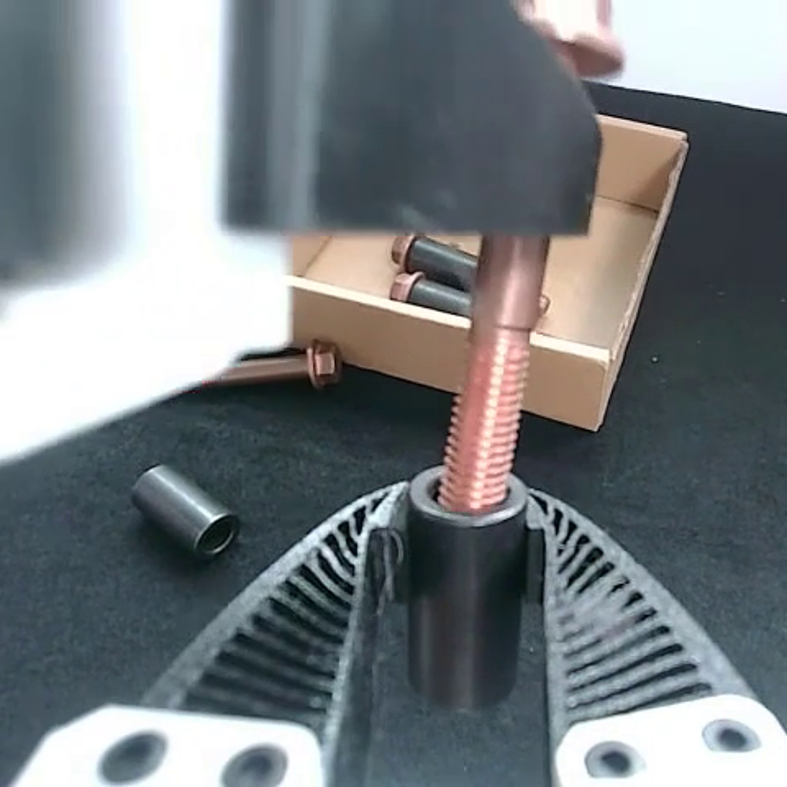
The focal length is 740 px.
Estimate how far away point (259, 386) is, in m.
0.306
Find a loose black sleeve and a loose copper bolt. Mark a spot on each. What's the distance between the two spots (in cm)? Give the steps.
Loose black sleeve: at (184, 510), depth ~ 24.8 cm
Loose copper bolt: at (286, 369), depth ~ 30.1 cm
Gap in the image plane ~ 5.2 cm
Depth gap = 30.1 - 24.8 = 5.3 cm
Total distance = sqrt(gap in the image plane**2 + depth gap**2) = sqrt(5.2**2 + 5.3**2) = 7.4 cm
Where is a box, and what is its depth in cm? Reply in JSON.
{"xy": [597, 320], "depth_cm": 33.0}
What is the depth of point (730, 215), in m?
0.387
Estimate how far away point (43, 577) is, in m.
0.251
